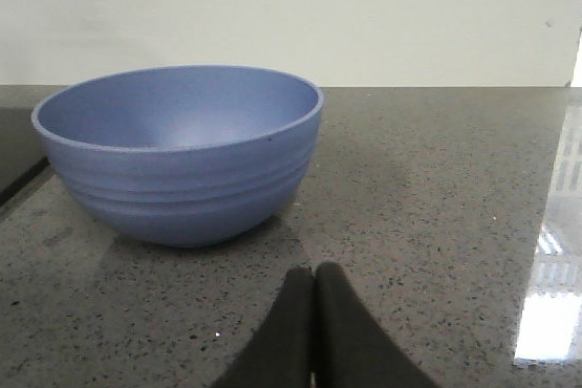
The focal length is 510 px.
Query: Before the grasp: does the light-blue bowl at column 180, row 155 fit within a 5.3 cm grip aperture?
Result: no
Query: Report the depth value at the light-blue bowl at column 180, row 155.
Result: 21.2 cm
